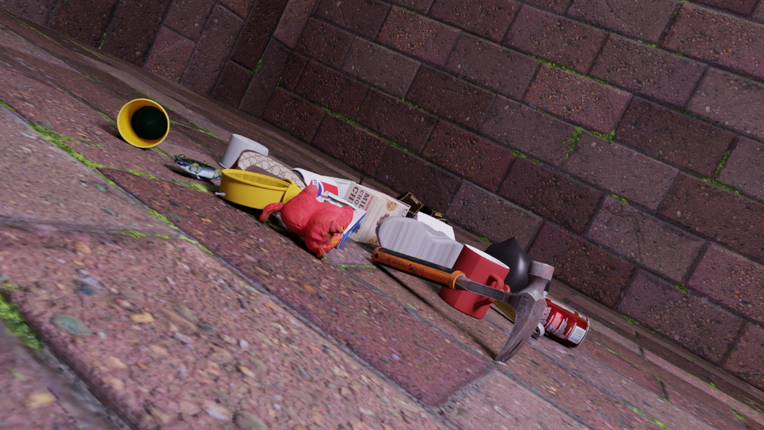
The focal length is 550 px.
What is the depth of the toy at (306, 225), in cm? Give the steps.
Opposite edges: (266, 205), (333, 247)
Actual size across the line of sight ≈ 11.3 cm
Apparent size = √((333 − 266)² + (247 − 205)²) = 79 px
Depth = focal length × actual size / apparent size = 550 × 11.3 / 79 = 78.7 cm
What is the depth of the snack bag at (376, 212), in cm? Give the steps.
Opposite edges: (347, 190), (405, 216)
Actual size across the line of sight ≈ 13.2 cm
Apparent size = √((405 − 347)² + (216 − 190)²) = 64 px
Depth = focal length × actual size / apparent size = 550 × 13.2 / 64 = 113.4 cm
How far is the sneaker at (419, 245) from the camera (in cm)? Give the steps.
Opposite edges: (376, 226), (460, 252)
Actual size across the line of sight ≈ 17.1 cm
Apparent size = √((460 − 376)² + (252 − 226)²) = 88 px
Depth = focal length × actual size / apparent size = 550 × 17.1 / 88 = 106.9 cm
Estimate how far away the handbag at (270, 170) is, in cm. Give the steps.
Opposite edges: (241, 151), (300, 191)
Actual size across the line of sight ≈ 12.9 cm
Apparent size = √((300 − 241)² + (191 − 151)²) = 71 px
Depth = focal length × actual size / apparent size = 550 × 12.9 / 71 = 99.9 cm
